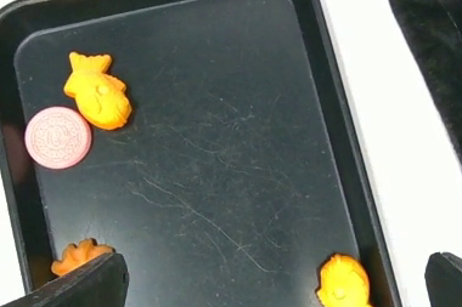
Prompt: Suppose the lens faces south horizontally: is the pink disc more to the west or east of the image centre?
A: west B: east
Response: B: east

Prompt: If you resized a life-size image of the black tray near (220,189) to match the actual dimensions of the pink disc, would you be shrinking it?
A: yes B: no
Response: A: yes

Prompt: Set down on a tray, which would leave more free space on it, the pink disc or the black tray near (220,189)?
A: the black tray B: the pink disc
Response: B: the pink disc

